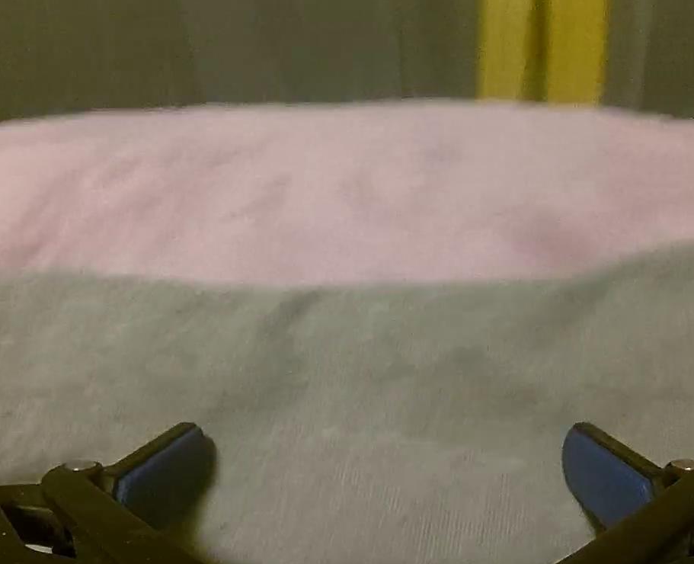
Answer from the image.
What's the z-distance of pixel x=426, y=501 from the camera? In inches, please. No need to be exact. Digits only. 5
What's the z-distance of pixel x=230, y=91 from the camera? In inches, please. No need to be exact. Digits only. 43
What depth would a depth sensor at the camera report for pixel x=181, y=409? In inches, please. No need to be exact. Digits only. 6
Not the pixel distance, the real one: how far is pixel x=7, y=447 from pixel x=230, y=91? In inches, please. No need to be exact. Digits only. 42
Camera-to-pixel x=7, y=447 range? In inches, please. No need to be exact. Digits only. 5
